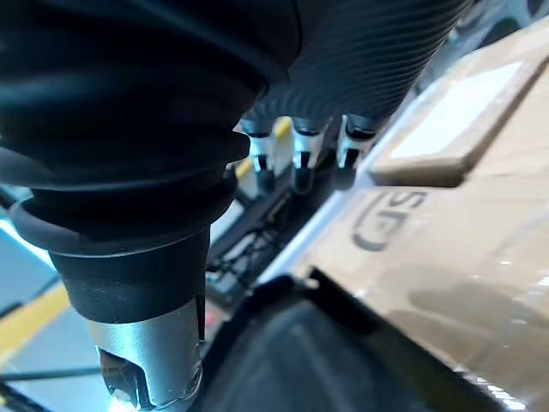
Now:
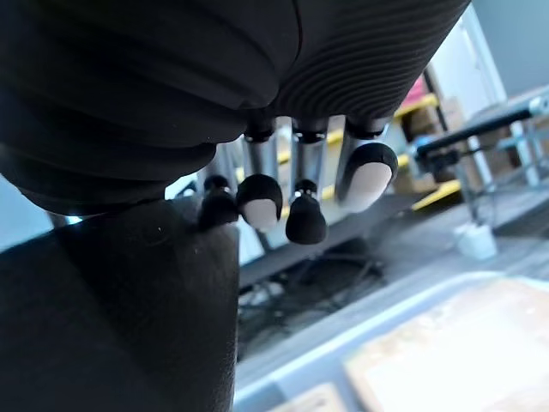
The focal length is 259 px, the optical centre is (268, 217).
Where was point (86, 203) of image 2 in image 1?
on the gripper
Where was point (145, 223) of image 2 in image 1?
on the gripper
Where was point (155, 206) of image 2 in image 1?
on the gripper
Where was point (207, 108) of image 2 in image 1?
on the gripper
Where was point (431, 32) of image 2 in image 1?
on the gripper
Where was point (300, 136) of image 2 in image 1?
on the gripper
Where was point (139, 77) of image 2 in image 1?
on the gripper
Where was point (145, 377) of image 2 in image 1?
on the gripper
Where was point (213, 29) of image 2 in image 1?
on the gripper
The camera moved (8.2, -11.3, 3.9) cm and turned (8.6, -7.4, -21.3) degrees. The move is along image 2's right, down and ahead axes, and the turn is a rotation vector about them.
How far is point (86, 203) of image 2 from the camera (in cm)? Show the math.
Same point in image 1: it moves with the camera, so can't triangulate
Depth: about 6.5 cm
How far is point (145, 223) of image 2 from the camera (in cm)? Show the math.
Same point in image 1: it moves with the camera, so can't triangulate
Depth: about 6.6 cm
